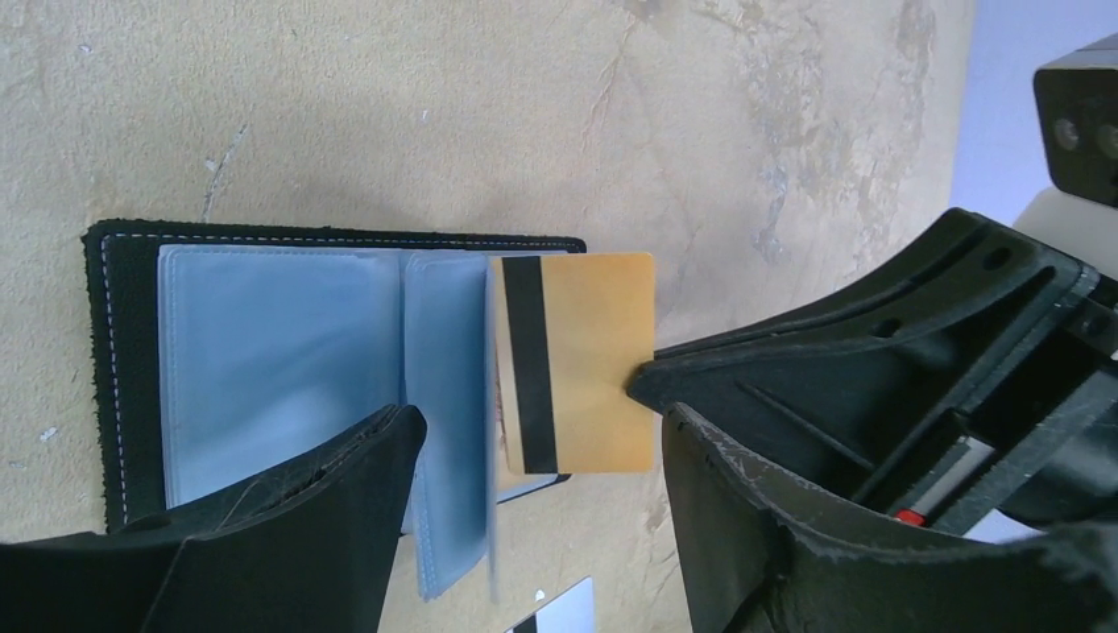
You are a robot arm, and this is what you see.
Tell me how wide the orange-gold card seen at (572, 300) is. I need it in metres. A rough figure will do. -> 0.05 metres
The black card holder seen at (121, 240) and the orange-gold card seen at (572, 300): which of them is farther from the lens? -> the orange-gold card
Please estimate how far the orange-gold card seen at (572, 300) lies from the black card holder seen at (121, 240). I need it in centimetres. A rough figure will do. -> 12 centimetres
